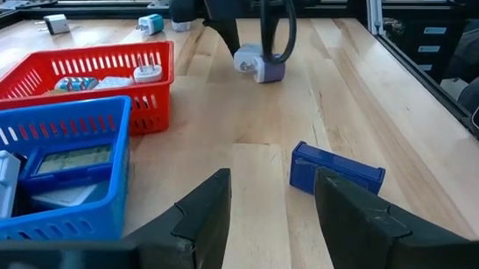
Q: Is the white plug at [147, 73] closer to the image's right edge than to its left edge?
A: no
Q: Relative to the gripper in the camera image, which side does the white plug leave unoccupied, left or right?
A: right
Q: Which border of the image, left or right, is farther from the red basket at [102, 61]?
A: right
Q: To tow the blue tray at [23, 130] further from the centre of the photo, which side of it should the rope be tied to, left or right?
A: left
